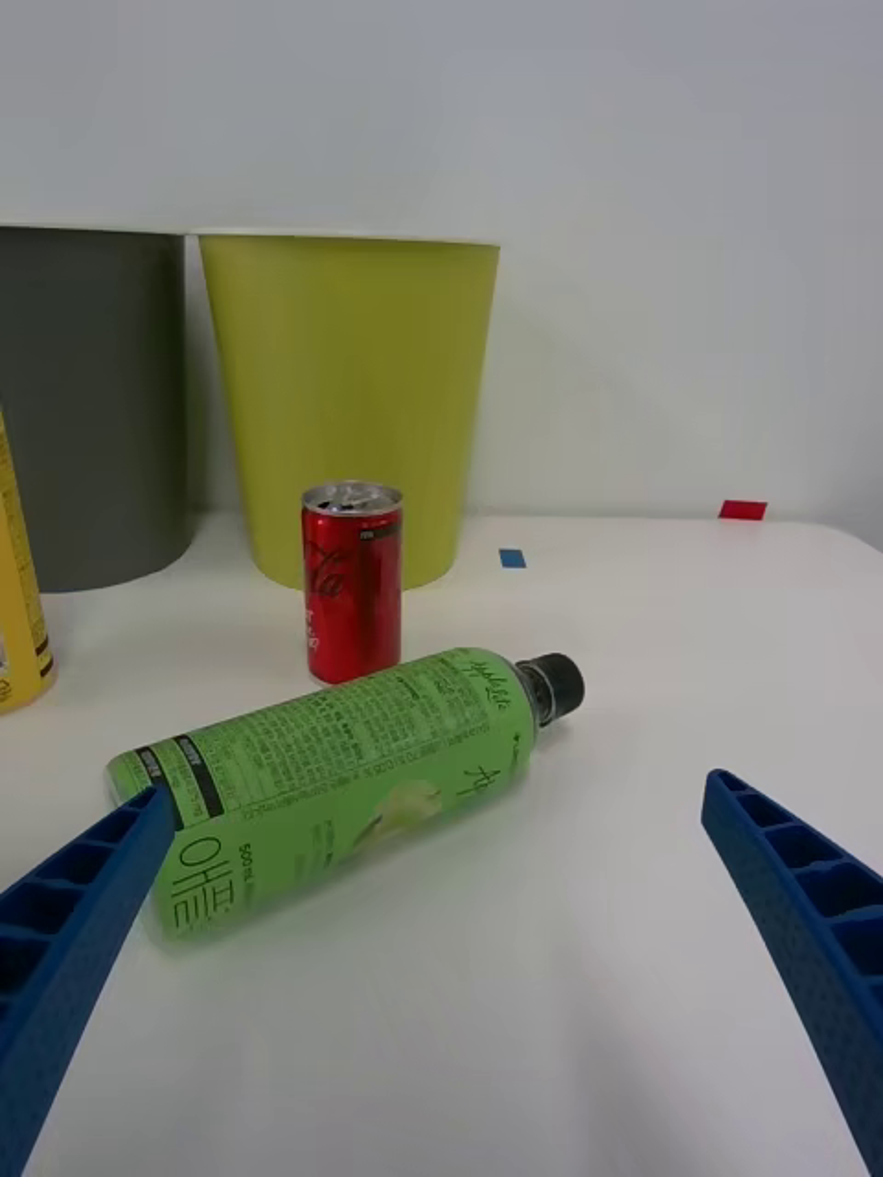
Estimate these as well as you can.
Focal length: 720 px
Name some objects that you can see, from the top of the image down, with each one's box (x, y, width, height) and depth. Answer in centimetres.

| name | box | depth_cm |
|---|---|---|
| dark gray bin | [0, 228, 189, 364] | 44.3 |
| yellow container | [201, 234, 298, 353] | 42.2 |
| red soda can | [302, 482, 99, 202] | 35.3 |
| red tape piece | [719, 500, 48, 20] | 69.2 |
| blue tape piece | [499, 548, 27, 20] | 57.8 |
| green plastic bottle | [109, 647, 474, 291] | 23.9 |

